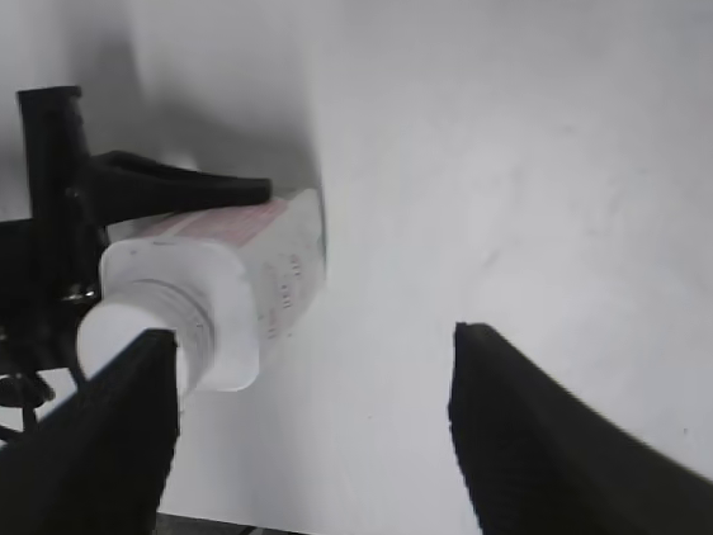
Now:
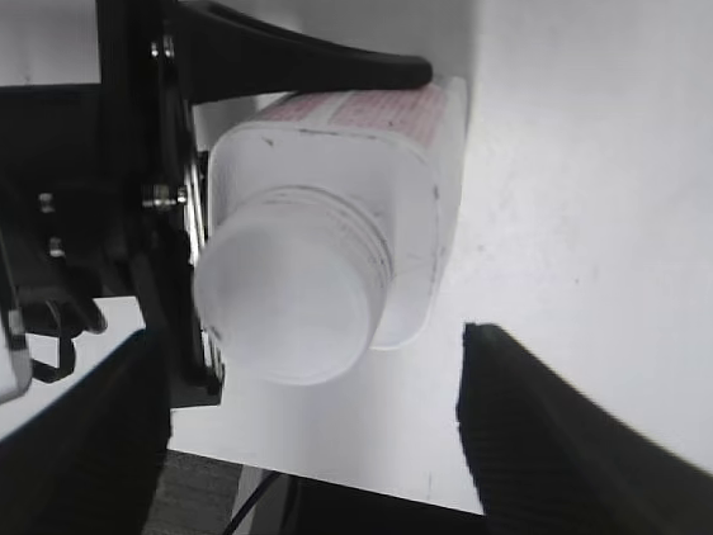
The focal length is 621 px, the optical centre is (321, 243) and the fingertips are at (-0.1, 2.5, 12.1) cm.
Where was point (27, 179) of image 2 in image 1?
out of view
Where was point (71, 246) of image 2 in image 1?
[12, 331]
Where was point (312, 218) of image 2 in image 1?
[146, 298]
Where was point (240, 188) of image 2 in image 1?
[111, 284]
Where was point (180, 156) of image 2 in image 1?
[92, 263]
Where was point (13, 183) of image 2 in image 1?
out of view
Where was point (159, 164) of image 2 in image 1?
[75, 270]
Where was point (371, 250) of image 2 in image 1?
[188, 319]
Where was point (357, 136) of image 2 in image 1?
[188, 244]
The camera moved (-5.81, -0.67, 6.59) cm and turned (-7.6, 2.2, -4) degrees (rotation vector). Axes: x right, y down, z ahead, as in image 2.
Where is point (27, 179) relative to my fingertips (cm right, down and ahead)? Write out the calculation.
Same point in image 1: out of view, so can't triangulate
Estimated depth ~ 15.3 cm
Right of the camera = (x - centre x) * depth / focal length = (27 - 321) * 15.3 / 621 = -7.2 cm
Down from the camera = (y - centre y) * depth / focal length = (179 - 243) * 15.3 / 621 = -1.6 cm
From the fingertips = (right, down, depth) - fingertips = (-7.2, -1.6, 15.3) - (-0.1, 2.5, 12.1) = (-7.1, -4.1, 3.2) cm
Between the fingers? no
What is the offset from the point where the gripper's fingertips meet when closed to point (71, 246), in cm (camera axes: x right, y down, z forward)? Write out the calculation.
Same point in image 1: (12, 331)
Lens distortion: small
Corrected for the turn = (12, 331) rotated by (7.6, -2.2, 4) degrees = (-18, 226)
Disparity in x = -18 - 71 = -89 px
Pixels from centre = -18 - 321 = -339 px
Depth = (focal length * move right - pixels from centre * move ahead) / disparity = (621 * (-5.81) - (-339) * 6.59) / (-89) = (-3608.01 - (-2234.01)) / (-89) = -1374 / (-89) = 15.4 cm
Right of the camera = (x - centre x) * depth / focal length = (71 - 321) * 15.4 / 621 = -6.2 cm
Down from the camera = (y - centre y) * depth / focal length = (246 - 243) * 15.4 / 621 = 0.1 cm
From the fingertips = (right, down, depth) - fingertips = (-6.2, 0.1, 15.4) - (-0.1, 2.5, 12.1) = (-6.1, -2.4, 3.3) cm
Between the fingers? no
